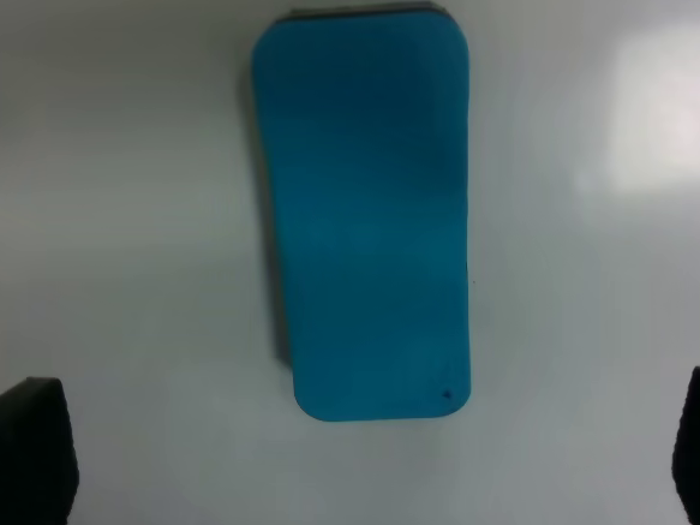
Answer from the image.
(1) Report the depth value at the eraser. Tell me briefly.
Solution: 18.6 cm.
